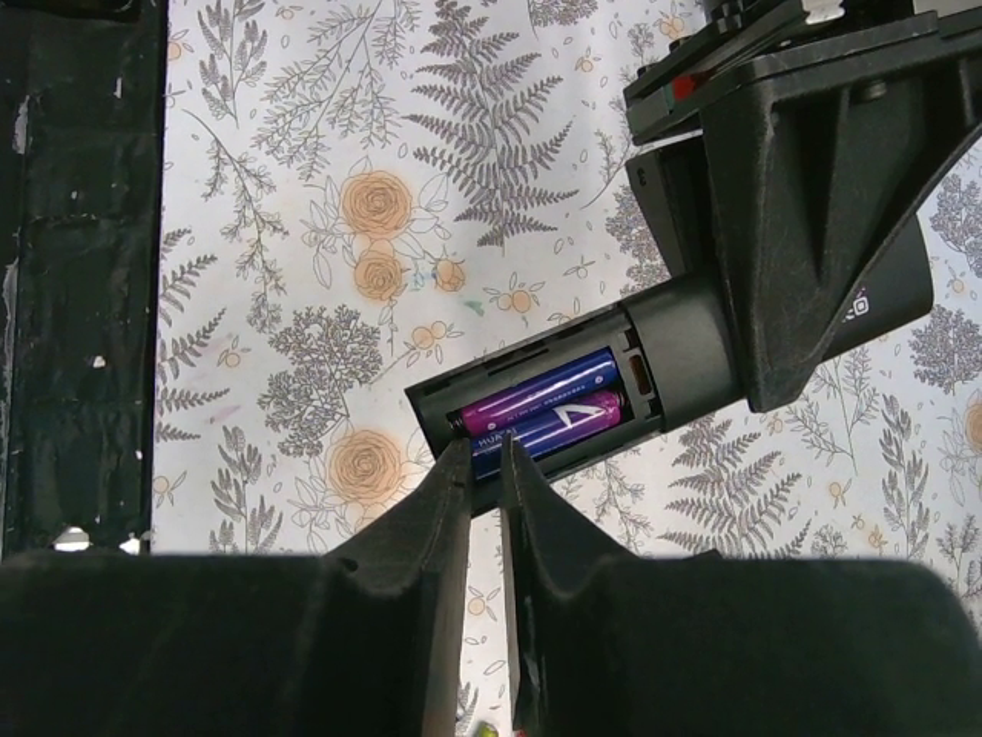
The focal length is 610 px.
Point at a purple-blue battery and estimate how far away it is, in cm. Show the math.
Pixel: (568, 423)
Endpoints: (538, 413), (553, 450)
Size in the image = sqrt((553 - 538)**2 + (450 - 413)**2) = 40 px
Actual size ~ 1.0 cm
Distance from the camera = focal length * actual size / size in the image = 610 * 1.0 / 40 = 15.2 cm
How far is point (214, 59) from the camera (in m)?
0.331
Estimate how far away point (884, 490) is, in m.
0.383
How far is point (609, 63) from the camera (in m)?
0.374
